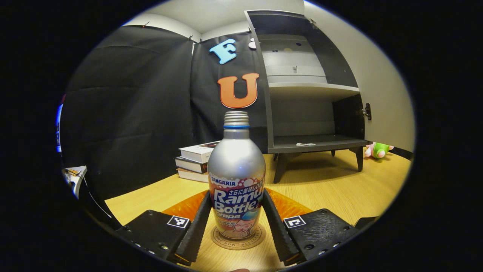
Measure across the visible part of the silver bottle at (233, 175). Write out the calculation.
Real span ~ 5.3 cm
Endpoints: (208, 175), (265, 175)
Span in pixels = 265 - 208 = 57 px
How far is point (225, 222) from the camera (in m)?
0.108
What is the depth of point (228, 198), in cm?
9.8
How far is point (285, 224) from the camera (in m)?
0.062
